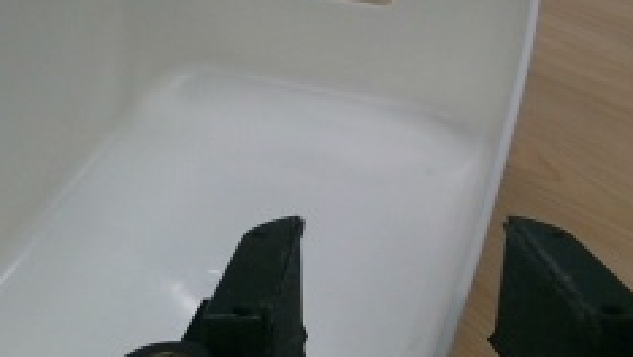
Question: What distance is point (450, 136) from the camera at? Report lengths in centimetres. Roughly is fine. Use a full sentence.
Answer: The camera is separated from point (450, 136) by 29 centimetres.

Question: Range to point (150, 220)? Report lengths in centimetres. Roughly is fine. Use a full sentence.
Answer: The distance between the lens and point (150, 220) is 27 centimetres.

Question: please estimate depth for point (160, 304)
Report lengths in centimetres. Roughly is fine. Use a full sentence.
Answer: Point (160, 304) has a depth from the camera of 24 centimetres.

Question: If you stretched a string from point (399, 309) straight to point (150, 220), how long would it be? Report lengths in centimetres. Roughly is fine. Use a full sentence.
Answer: A string stretched from point (399, 309) to point (150, 220) would measure 12 centimetres.

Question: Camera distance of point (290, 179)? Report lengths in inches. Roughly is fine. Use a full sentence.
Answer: Along the camera's viewing axis, point (290, 179) is 11 inches out.

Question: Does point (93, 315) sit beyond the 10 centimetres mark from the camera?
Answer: Yep.

